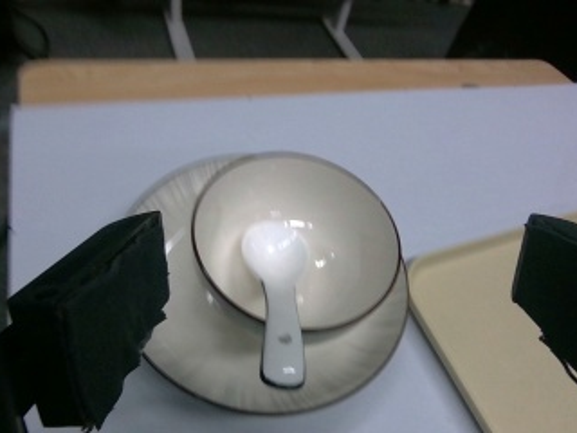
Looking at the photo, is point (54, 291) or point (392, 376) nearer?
point (54, 291)

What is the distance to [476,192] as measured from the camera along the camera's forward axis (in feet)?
1.236

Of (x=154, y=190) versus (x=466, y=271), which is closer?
(x=154, y=190)

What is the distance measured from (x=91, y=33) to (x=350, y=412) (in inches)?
63.20

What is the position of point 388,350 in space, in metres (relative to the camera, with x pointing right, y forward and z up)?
(0.058, 0.222, -0.077)

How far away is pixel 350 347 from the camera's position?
0.759ft

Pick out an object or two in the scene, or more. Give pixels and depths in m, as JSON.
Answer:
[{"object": "bowl", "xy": [347, 244], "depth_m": 0.246}]

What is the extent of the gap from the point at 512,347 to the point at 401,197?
14.7 cm

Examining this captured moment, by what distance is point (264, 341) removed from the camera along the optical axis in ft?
0.529

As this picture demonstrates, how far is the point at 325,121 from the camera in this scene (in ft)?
1.300

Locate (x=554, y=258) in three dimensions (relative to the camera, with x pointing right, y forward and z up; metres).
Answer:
(0.055, 0.078, -0.009)

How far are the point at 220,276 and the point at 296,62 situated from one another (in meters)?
0.356

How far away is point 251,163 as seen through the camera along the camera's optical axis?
23.6 centimetres

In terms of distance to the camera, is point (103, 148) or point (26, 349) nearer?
point (26, 349)

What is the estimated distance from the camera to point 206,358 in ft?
0.708

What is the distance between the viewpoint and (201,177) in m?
0.281

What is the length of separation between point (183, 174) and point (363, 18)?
6.663 feet

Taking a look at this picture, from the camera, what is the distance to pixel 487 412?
0.785ft
